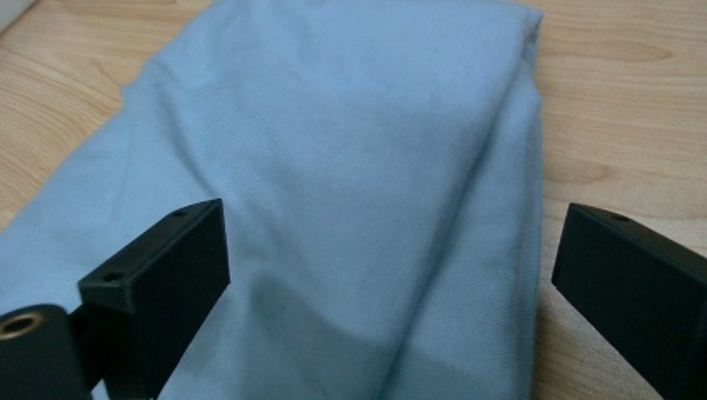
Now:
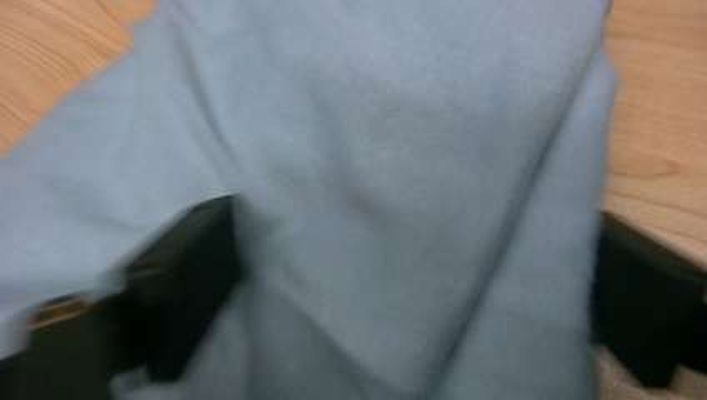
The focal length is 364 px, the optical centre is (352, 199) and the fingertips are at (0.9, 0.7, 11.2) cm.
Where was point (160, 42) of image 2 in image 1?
[147, 102]
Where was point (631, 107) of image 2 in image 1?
[568, 119]
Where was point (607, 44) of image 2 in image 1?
[542, 63]
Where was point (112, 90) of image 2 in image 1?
[107, 147]
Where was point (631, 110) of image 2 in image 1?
[568, 122]
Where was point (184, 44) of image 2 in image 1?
[168, 101]
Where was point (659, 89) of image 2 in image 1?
[592, 100]
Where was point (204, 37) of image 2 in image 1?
[185, 93]
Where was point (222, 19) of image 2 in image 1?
[200, 76]
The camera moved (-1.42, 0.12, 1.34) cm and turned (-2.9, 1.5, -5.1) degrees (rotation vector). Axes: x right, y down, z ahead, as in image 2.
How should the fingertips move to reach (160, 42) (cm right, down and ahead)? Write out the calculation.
In image 1: (147, 102)
Lens distortion: small
Without the rotation = (147, 102) rotated by (2.9, -1.5, 5.1) degrees = (141, 61)
Parallax in x = 141 − 160 = -19 px
Pixels from centre = 141 − 352 = -211 px
Depth = (focal length × move right − pixels from centre × move ahead) ÷ parallax = (364 × (-1.42) − (-211) × 1.34) ÷ (-19) = (-516.88 − (-282.74)) ÷ (-19) = -234.14 ÷ (-19) = 12.3 cm
Right of the camera = (x − centre x) × depth ÷ focal length = (160 − 352) × 12.3 ÷ 364 = -6.5 cm
Down from the camera = (y − centre y) × depth ÷ focal length = (42 − 199) × 12.3 ÷ 364 = -5.3 cm
From the fingertips = (right, down, depth) − fingertips = (-6.5, -5.3, 12.3) − (0.9, 0.7, 11.2) = (-7.4, -6.0, 1.1) cm
Would the fingertips close on that exact spot? no
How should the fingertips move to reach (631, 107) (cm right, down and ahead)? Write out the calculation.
In image 1: (568, 119)
Lens distortion: small
Without the rotation = (568, 119) rotated by (2.9, -1.5, 5.1) degrees = (565, 120)
Parallax in x = 565 − 631 = -66 px
Pixels from centre = 565 − 352 = 213 px
Depth = (focal length × move right − pixels from centre × move ahead) ÷ parallax = (364 × (-1.42) − 213 × 1.34) ÷ (-66) = (-516.88 − 285.42) ÷ (-66) = -802.3 ÷ (-66) = 12.2 cm
Right of the camera = (x − centre x) × depth ÷ focal length = (631 − 352) × 12.2 ÷ 364 = 9.4 cm
Down from the camera = (y − centre y) × depth ÷ focal length = (107 − 199) × 12.2 ÷ 364 = -3.1 cm
From the fingertips = (right, down, depth) − fingertips = (9.4, -3.1, 12.2) − (0.9, 0.7, 11.2) = (8.5, -3.8, 1.0) cm
Would the fingertips close on that exact spot? no
